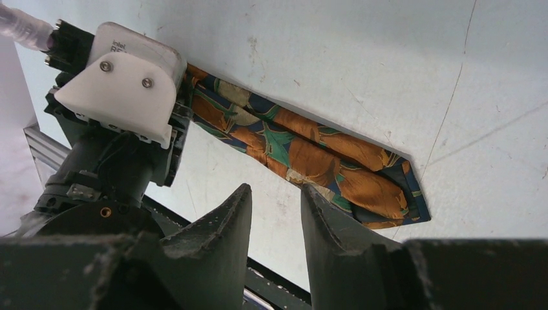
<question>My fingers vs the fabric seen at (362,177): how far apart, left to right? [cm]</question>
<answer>7.3 centimeters right</answer>
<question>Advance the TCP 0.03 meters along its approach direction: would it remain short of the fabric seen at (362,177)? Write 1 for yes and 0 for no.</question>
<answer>1</answer>
